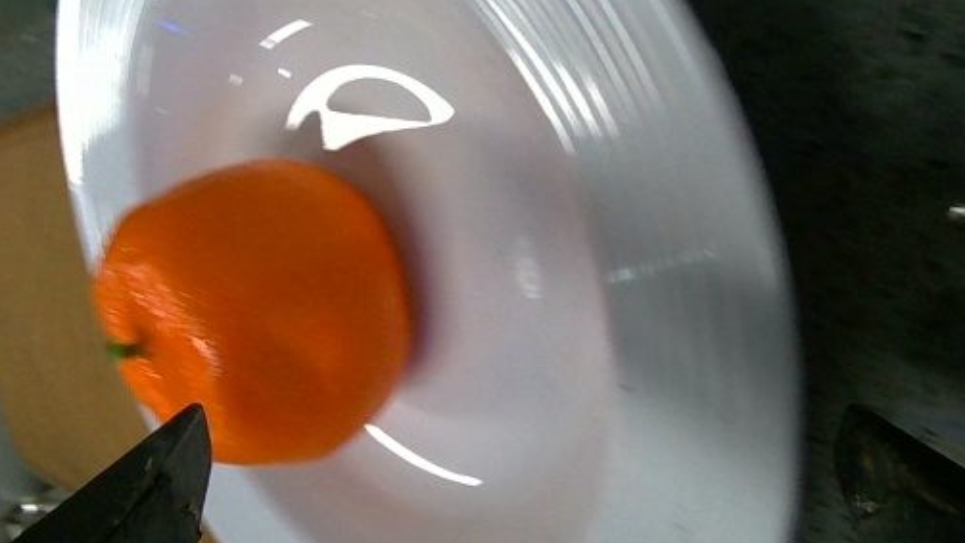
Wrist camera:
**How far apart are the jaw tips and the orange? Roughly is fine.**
about 7 centimetres

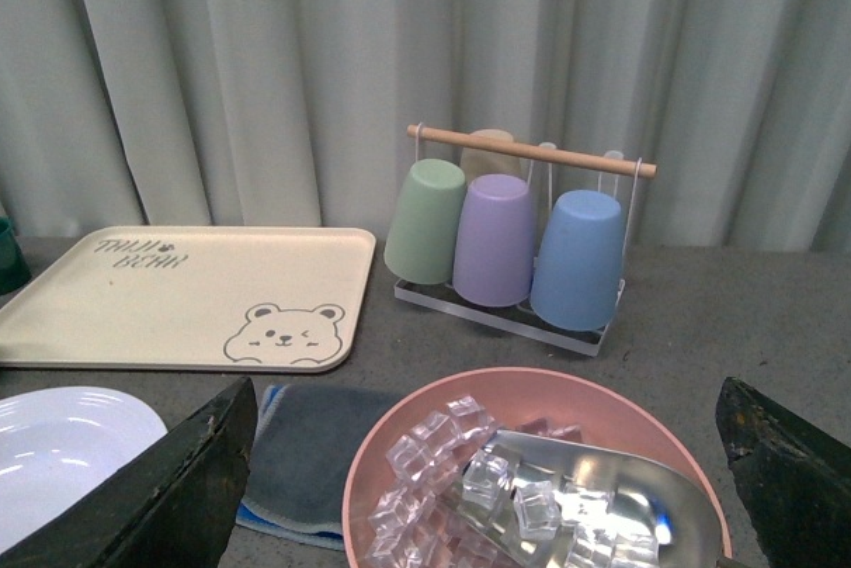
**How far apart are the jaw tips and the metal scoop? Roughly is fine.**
about 25 centimetres

